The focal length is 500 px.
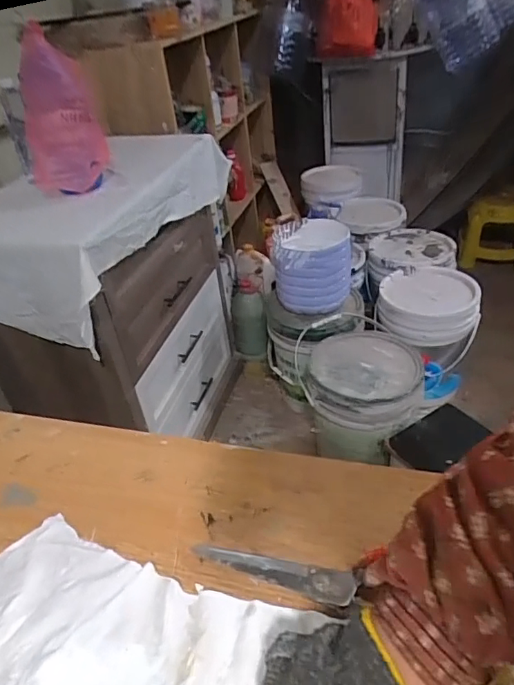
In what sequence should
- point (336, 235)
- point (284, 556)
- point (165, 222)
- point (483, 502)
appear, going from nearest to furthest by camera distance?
point (483, 502) < point (284, 556) < point (165, 222) < point (336, 235)

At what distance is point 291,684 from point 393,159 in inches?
106.55

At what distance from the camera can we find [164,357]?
1.368 m

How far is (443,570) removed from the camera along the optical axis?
0.889 feet

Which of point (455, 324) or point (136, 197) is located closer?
point (136, 197)

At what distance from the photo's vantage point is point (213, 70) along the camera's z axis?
2.316 m

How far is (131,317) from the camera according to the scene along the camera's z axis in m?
1.181

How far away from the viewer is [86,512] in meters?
0.473

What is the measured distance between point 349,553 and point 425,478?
105mm

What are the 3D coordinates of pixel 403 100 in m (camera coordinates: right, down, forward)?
(0.701, -1.162, 2.418)

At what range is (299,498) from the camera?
0.469 meters

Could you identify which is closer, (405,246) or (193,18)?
(405,246)

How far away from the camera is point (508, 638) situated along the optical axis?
253 mm

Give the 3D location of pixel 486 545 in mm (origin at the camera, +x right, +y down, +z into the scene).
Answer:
(121, 107, 266)

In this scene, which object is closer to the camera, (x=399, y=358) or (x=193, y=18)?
(x=399, y=358)

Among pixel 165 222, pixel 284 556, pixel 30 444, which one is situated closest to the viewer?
pixel 284 556

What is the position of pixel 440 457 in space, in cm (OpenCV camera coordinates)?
(44.9, 28.1, 123.3)

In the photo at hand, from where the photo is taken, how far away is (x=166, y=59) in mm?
1772

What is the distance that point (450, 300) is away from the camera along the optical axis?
4.873 feet

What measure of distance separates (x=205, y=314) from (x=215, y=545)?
4.042 feet

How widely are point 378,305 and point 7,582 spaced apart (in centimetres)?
127.5

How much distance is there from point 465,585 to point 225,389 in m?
1.540

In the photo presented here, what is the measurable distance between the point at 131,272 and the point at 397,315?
79.3 centimetres
